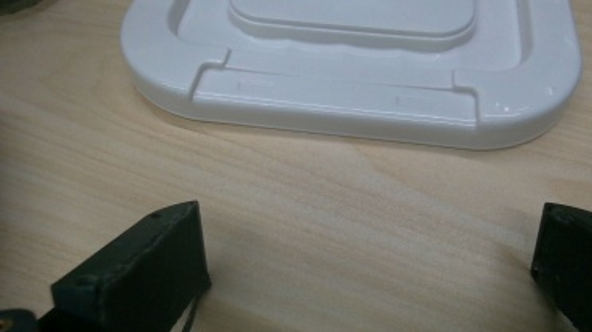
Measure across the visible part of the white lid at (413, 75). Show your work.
True size: about 15.0 cm
Edges: (134, 75), (580, 75)
Size in the image = 580 - 134 = 446 px
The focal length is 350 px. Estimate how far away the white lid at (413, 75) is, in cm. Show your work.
Depth = focal length * true size / size in the image = 350 * 15.0 / 446 = 11.8 cm
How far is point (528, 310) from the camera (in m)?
0.093
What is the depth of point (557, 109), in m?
0.112
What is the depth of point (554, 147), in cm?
11.7
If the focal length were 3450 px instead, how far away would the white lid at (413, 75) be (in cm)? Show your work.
Depth = focal length * true size / size in the image = 3450 * 15.0 / 446 = 116.0 cm
